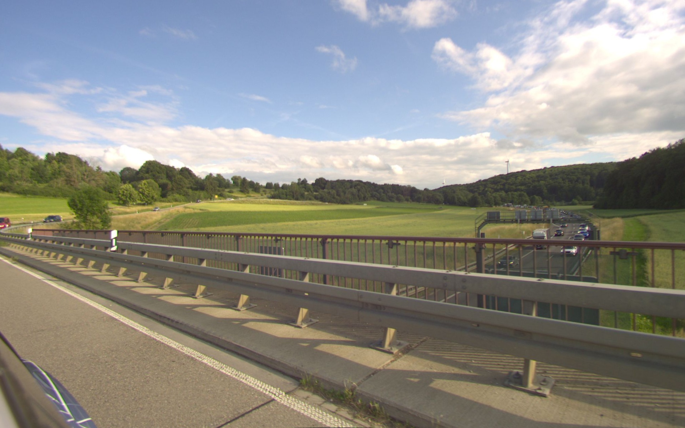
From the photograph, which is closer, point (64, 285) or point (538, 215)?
point (64, 285)

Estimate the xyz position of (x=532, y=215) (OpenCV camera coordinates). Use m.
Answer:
(26.06, 0.34, 47.45)

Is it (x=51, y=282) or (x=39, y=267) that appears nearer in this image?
(x=51, y=282)

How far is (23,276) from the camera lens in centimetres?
1019

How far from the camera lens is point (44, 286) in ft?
27.4

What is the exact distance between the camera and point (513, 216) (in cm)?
4867

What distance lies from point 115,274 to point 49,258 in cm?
791

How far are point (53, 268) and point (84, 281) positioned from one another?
4.60 m

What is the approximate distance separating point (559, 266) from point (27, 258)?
64.4ft

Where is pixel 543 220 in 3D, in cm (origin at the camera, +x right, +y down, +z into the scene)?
(2661, 96, 4582)

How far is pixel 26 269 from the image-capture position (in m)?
12.2

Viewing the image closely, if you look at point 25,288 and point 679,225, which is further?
point 679,225

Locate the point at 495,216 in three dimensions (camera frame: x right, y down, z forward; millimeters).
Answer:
(22297, 546, 50284)

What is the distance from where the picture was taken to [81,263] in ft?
38.0

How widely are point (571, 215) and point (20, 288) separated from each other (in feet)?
167

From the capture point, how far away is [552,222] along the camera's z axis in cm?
4525

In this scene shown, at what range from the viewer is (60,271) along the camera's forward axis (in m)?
10.3

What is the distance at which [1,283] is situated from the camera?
358 inches

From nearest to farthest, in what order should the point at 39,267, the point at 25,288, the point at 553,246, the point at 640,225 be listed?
the point at 553,246 → the point at 25,288 → the point at 39,267 → the point at 640,225

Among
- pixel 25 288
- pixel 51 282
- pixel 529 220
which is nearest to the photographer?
pixel 25 288

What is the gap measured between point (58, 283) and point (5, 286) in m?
0.99

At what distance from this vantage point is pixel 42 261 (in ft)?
45.4

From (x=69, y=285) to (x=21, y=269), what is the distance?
617 centimetres
